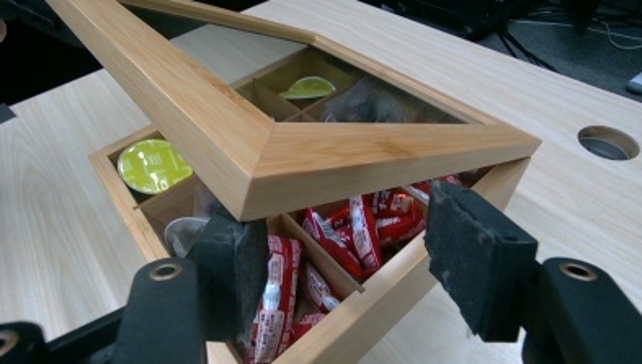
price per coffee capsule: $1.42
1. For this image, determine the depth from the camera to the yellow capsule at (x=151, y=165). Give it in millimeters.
268 millimetres
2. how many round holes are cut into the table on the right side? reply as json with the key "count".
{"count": 1}
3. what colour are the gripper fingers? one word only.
black
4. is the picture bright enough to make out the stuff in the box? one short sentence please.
yes, it's bright enough to make out the things in the box.
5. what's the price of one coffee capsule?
$1.42 per capsule
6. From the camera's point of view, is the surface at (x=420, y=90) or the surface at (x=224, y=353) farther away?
the surface at (x=420, y=90)
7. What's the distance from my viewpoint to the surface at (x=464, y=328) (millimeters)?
238 millimetres
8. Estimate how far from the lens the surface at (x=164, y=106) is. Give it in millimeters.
91 millimetres
